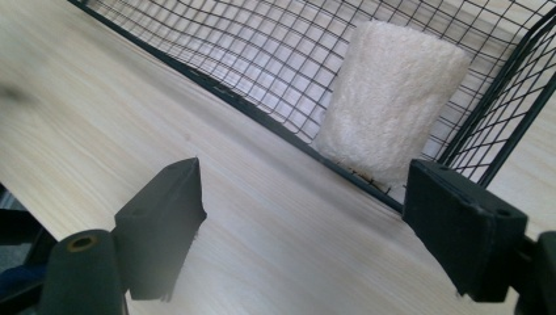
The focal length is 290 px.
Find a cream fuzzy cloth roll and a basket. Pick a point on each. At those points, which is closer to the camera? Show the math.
Cream fuzzy cloth roll: pixel (404, 68), depth ≈ 14.0 cm
Basket: pixel (260, 49), depth ≈ 23.8 cm
Compare the depths: 14.0 < 23.8
Closer to the camera: cream fuzzy cloth roll
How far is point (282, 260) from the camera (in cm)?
21.0
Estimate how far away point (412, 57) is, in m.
0.14
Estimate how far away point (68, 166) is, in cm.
27.7
